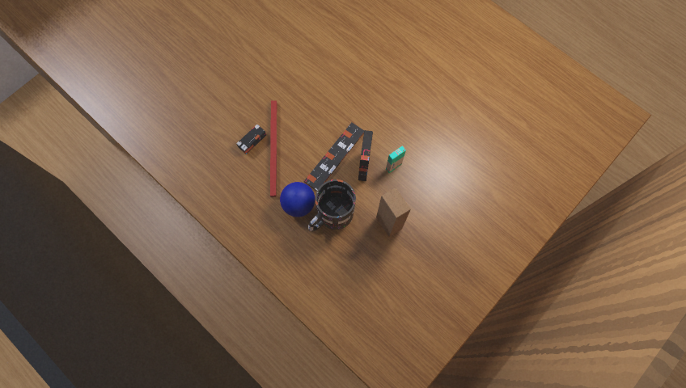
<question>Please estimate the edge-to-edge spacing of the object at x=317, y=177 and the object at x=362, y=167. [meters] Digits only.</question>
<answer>0.022</answer>
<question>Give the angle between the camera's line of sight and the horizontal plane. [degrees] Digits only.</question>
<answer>72</answer>
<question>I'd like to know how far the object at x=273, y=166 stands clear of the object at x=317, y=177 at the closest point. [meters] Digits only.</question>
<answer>0.055</answer>
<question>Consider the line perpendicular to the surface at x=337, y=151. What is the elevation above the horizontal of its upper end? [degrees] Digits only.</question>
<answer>90</answer>
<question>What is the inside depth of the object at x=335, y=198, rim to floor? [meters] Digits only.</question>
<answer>0.087</answer>
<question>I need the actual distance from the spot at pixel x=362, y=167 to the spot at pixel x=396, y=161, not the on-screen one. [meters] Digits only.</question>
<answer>0.075</answer>
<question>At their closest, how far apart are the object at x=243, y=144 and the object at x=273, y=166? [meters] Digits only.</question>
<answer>0.009</answer>
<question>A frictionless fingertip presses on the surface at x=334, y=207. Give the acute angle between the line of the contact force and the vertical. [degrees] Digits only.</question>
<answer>0</answer>
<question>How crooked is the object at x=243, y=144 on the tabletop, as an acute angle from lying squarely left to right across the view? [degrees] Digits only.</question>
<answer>47</answer>
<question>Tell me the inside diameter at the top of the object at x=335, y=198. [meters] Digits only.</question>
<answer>0.066</answer>
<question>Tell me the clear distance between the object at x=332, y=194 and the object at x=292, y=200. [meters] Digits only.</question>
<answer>0.006</answer>
